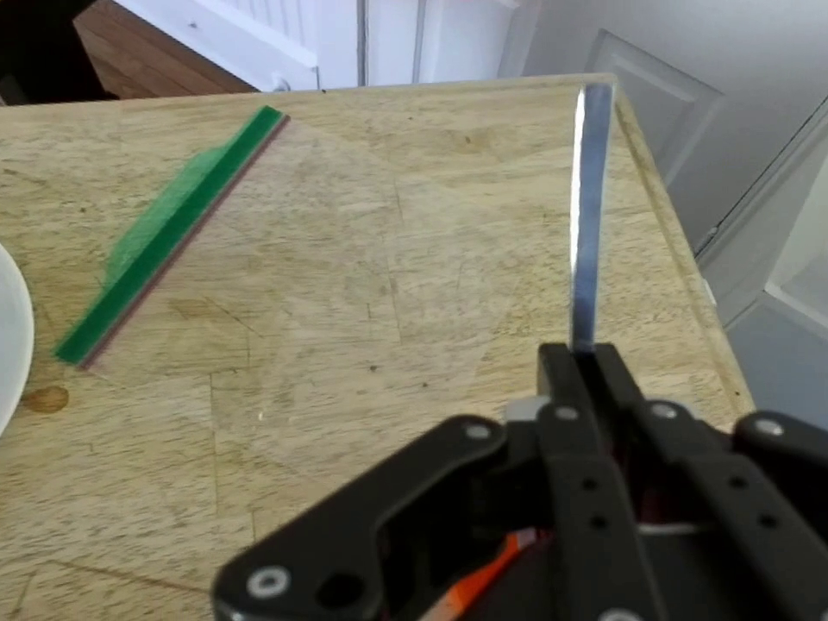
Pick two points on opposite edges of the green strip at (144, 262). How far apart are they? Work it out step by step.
Actual size ≈ 16.6 cm
Opposite edges: (66, 360), (270, 107)
Size in the image = √((270 - 66)² + (360 - 107)²) = 325 px
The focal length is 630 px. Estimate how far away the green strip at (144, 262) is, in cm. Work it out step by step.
Depth = focal length × actual size / size in the image = 630 × 16.6 / 325 = 32.2 cm
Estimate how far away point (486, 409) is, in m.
0.29
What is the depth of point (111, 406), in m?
0.27
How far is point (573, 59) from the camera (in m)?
1.05
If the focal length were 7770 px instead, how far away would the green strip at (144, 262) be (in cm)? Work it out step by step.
Depth = focal length × actual size / size in the image = 7770 × 16.6 / 325 = 396.9 cm
